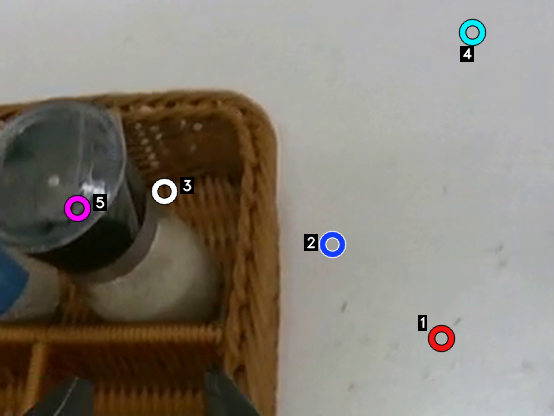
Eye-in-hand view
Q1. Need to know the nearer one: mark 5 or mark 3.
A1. Mark 5, I think.

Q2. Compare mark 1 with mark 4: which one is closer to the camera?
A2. It's mark 1.

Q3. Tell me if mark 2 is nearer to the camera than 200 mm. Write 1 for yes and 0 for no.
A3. 0

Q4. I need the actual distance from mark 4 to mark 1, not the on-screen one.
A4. I get 179 mm.

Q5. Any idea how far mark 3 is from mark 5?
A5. Around 156 mm, point to point.

